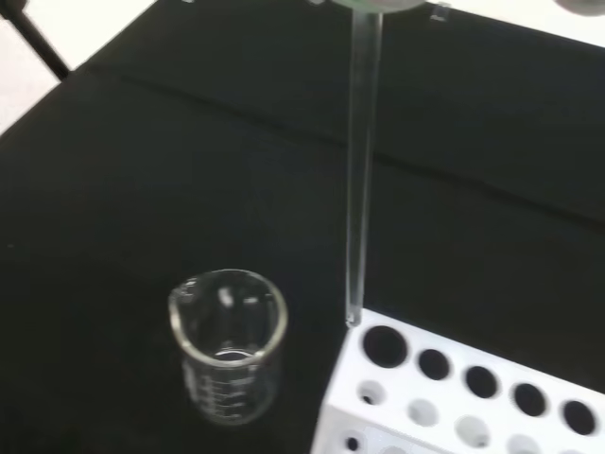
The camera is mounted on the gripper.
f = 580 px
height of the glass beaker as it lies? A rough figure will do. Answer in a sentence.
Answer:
It stands 0.10 m high.
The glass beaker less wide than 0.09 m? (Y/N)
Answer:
Y
